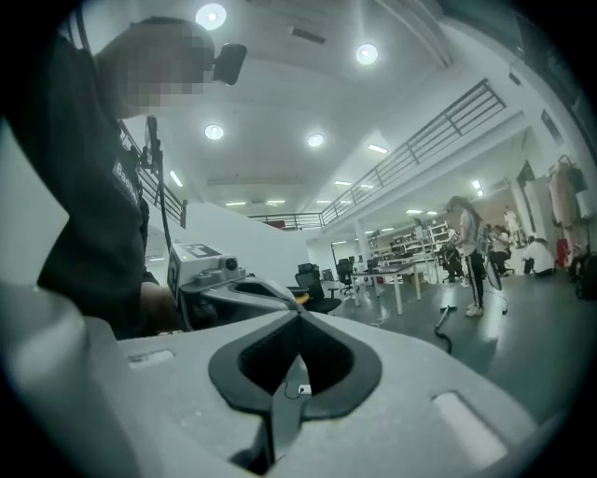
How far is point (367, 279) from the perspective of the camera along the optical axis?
414.7cm

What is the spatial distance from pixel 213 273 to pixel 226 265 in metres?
0.026

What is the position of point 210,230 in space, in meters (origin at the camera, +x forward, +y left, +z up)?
(3.723, 2.635, 0.230)

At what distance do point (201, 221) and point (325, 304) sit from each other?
13.379 ft

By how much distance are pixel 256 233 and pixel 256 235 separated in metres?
0.067

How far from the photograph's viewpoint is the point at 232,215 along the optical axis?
4069 mm

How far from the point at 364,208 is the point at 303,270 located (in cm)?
317.0

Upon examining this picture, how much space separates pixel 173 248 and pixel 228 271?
0.092 metres

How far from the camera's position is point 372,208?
13.099 feet

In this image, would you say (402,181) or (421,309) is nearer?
(421,309)

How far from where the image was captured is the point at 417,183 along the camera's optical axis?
2511 mm

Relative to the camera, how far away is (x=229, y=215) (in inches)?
159.01

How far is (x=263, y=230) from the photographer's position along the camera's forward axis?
4.276 meters

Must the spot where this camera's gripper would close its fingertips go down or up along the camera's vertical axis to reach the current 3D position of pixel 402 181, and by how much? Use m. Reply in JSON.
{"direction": "up", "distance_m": 1.399}

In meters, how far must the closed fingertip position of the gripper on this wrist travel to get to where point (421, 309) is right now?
2.658

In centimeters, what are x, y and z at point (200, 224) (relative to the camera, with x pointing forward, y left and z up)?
(371.3, 301.4, 40.5)

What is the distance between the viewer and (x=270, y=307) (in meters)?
0.119

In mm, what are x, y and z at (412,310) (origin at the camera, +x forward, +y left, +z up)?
(1720, -1786, -1148)

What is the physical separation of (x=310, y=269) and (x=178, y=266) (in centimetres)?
245.5

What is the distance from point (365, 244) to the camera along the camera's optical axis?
4569 millimetres

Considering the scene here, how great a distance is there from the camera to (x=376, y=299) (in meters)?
2.758
